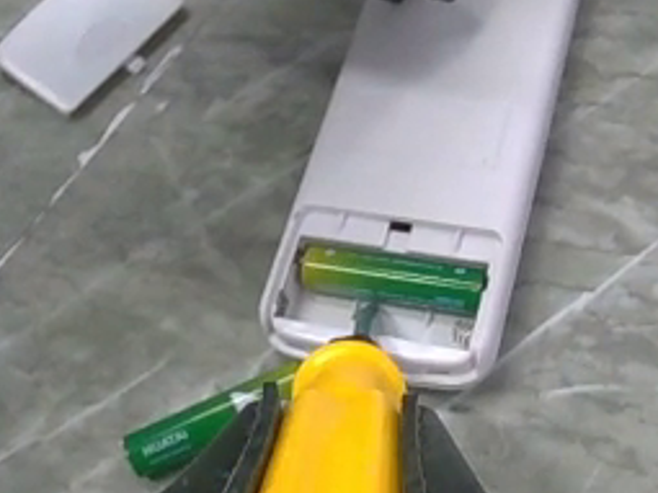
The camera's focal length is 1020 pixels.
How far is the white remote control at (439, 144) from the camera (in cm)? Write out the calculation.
Physical span ≈ 5.4 cm
Opposite edges: (323, 117), (539, 167)
Apparent span = √((539 - 323)² + (167 - 117)²) = 222 px
Depth = focal length · physical span / apparent span = 1020 · 5.4 / 222 = 24.8 cm
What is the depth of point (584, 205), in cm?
24.9
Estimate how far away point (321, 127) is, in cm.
24.8
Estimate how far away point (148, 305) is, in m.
0.251
